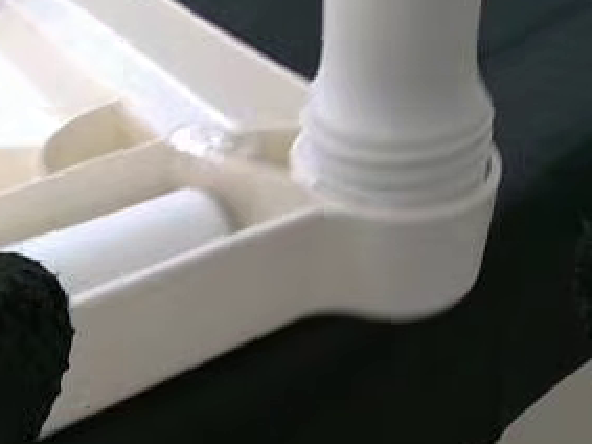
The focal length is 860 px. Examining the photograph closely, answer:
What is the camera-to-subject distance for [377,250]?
0.752ft

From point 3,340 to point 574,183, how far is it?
0.859 ft

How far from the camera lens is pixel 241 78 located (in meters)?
0.298

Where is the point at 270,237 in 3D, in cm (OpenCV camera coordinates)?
(-0.6, 0.4, 21.3)

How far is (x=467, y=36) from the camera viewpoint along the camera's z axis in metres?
0.213

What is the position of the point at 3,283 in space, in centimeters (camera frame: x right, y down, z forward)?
(-3.0, 0.6, 8.6)

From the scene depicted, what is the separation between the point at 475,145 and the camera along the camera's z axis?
23.1cm

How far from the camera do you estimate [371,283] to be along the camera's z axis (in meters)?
0.233

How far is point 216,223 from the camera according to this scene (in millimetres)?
237

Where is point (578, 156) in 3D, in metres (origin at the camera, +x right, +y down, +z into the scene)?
(0.103, -0.024, 0.313)

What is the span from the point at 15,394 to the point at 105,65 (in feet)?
0.929

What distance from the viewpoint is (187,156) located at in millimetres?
250

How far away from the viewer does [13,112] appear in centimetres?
33.1

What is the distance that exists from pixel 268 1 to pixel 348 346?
9.63 inches

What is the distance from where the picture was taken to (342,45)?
0.697ft
